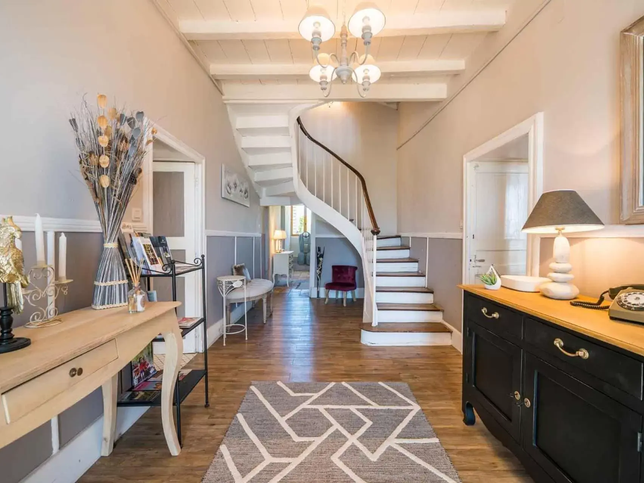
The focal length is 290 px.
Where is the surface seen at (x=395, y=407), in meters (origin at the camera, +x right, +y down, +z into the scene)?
(0.55, 1.24, 2.17)

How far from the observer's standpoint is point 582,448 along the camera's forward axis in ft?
3.67

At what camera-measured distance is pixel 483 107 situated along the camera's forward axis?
9.11ft

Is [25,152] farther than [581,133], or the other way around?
[581,133]

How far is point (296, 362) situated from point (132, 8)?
3171 millimetres

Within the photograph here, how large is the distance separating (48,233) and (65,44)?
3.22ft

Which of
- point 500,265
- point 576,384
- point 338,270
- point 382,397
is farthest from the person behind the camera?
point 338,270

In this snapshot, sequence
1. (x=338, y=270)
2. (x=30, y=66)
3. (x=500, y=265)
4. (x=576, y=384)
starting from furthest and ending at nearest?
(x=338, y=270) → (x=500, y=265) → (x=30, y=66) → (x=576, y=384)

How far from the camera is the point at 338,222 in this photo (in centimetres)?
470

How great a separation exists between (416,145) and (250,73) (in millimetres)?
2719

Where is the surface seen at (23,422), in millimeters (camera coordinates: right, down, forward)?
(-812, 493, 809)

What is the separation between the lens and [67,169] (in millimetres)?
1554

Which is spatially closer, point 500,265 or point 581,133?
point 581,133

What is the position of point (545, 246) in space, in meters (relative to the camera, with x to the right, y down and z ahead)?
(1.57, 0.03, 2.02)

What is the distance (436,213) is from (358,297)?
110 inches

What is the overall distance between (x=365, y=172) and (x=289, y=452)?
17.2ft

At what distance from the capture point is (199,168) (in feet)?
10.3

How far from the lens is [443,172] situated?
3.64m

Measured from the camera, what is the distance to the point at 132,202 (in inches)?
83.2

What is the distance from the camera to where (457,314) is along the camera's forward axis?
130 inches

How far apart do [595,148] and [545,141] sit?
416 millimetres

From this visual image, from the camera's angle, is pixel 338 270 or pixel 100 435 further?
pixel 338 270

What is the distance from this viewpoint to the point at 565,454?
1.19 metres
